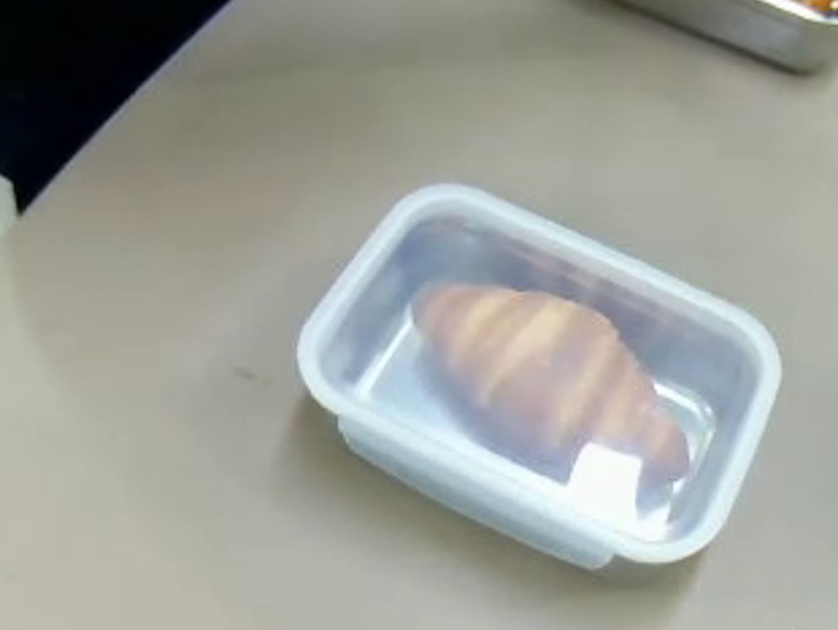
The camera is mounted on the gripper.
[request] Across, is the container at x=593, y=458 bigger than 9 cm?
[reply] Yep
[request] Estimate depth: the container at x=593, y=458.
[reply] 46.0 cm
